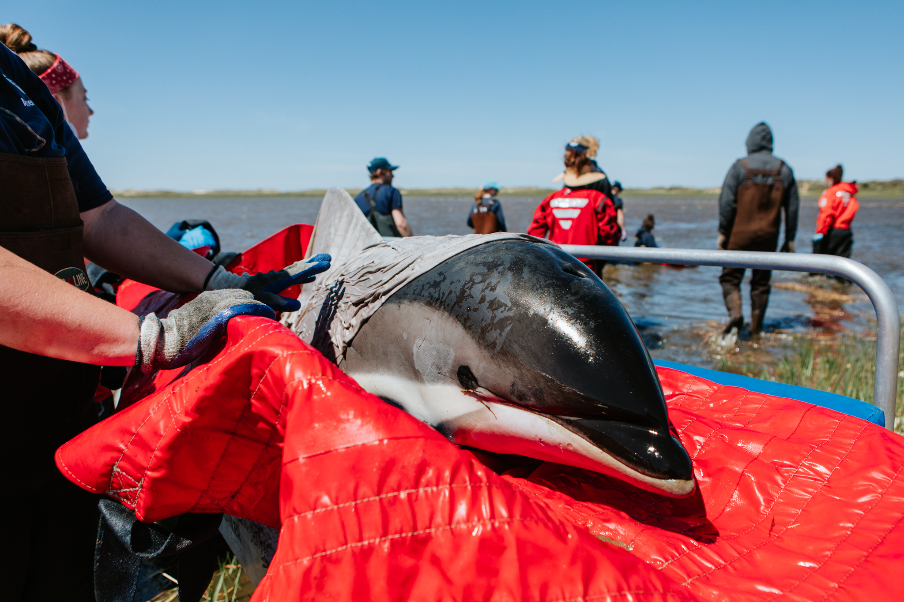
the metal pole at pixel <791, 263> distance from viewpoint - 103.9 cm
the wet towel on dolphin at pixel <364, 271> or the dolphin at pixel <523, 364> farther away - the wet towel on dolphin
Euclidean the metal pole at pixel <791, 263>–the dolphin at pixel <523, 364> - 61.1 cm
